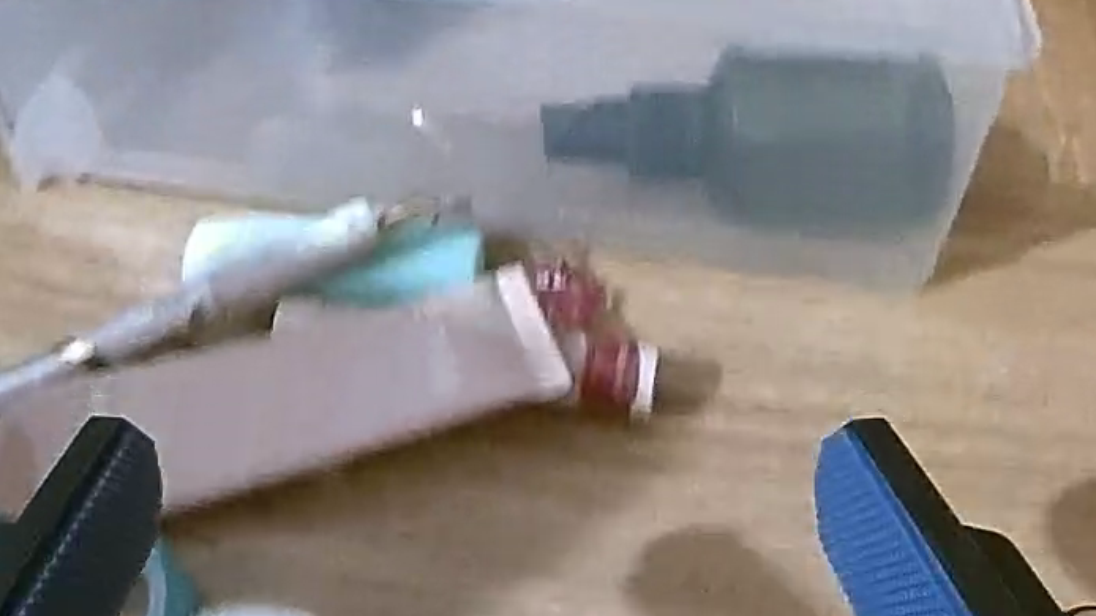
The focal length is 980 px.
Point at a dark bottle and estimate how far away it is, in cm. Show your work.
Position in the image: (793, 141)
Edges: (543, 124), (951, 152)
Size in the image = sqrt((951 - 543)**2 + (152 - 124)**2) = 409 px
Physical size ~ 8.7 cm
Distance = focal length * physical size / size in the image = 980 * 8.7 / 409 = 20.8 cm
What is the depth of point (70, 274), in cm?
24.7
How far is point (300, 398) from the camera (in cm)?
18.7
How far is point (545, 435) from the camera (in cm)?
20.0
